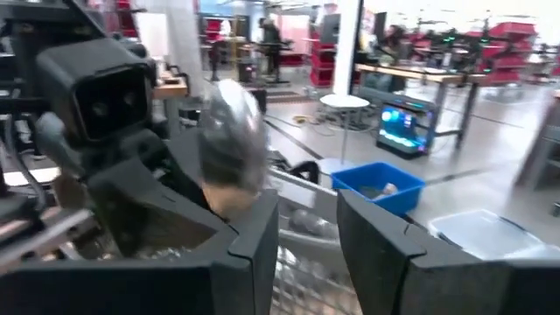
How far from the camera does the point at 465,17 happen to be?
12.428ft

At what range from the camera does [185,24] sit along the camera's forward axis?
3185 millimetres

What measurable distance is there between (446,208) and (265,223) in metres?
2.44

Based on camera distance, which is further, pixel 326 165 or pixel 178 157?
pixel 326 165

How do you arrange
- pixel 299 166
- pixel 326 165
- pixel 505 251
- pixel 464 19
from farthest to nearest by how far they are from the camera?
pixel 464 19 → pixel 326 165 → pixel 505 251 → pixel 299 166

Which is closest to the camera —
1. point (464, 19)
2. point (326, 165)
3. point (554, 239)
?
point (554, 239)

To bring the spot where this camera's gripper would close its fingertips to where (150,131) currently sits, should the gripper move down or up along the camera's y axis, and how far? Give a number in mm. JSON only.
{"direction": "up", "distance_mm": 34}

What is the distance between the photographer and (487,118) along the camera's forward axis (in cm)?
448.1

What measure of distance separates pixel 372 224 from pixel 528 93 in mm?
6243

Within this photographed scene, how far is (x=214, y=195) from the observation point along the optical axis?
0.442ft

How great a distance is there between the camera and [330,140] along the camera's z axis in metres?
3.33

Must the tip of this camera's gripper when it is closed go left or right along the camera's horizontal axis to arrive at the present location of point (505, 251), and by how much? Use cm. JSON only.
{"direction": "right", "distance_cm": 107.0}

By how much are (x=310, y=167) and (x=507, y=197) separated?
248.6cm

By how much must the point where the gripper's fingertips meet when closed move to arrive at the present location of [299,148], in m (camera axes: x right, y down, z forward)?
(0.211, -0.094, 2.956)

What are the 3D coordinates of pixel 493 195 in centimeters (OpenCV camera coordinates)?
(178.7, 33.5, 233.5)

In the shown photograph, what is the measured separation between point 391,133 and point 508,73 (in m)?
3.02

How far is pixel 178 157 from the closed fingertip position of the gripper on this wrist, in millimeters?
98

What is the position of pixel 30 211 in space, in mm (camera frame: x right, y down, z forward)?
(-131, 30, 148)

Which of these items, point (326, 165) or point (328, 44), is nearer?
point (326, 165)

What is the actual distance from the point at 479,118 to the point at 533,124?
0.66 meters

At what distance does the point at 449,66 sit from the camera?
3.17 metres

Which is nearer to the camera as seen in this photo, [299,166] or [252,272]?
[252,272]

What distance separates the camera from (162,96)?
1728mm

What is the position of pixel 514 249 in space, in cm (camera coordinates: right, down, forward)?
(113.8, 45.6, 135.5)

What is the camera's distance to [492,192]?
2.38m

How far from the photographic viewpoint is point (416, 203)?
81.82 inches

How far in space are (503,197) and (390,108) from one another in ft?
4.32
